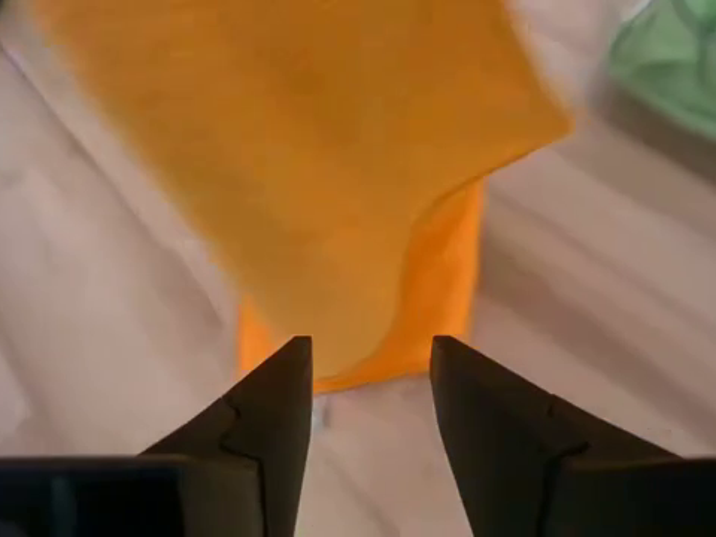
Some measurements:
i need the depth for the green towel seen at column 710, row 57
Measure in meters. Digits only.
Answer:
0.212
How far should the hand move laterally to line up with the green towel in meters?
Answer:
right by 0.158
